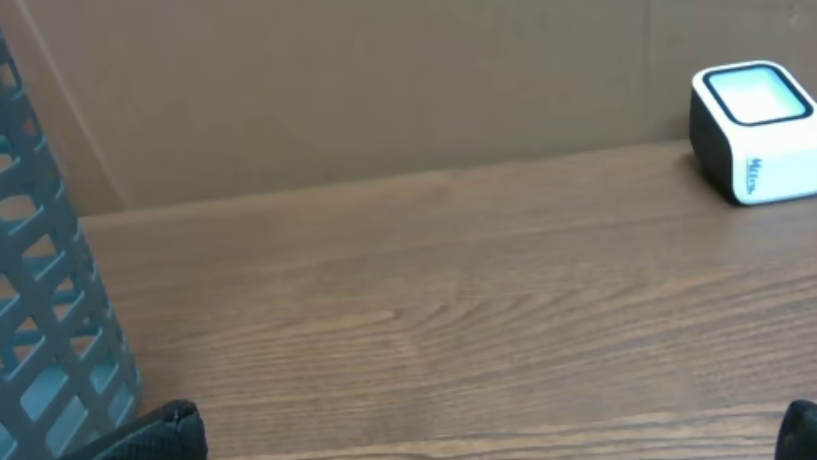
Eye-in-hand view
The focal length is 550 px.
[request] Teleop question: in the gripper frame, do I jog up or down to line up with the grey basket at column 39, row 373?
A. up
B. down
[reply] B
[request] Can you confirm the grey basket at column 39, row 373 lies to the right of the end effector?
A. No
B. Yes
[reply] A
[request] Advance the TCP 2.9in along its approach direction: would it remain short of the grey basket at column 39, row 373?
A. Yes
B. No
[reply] A
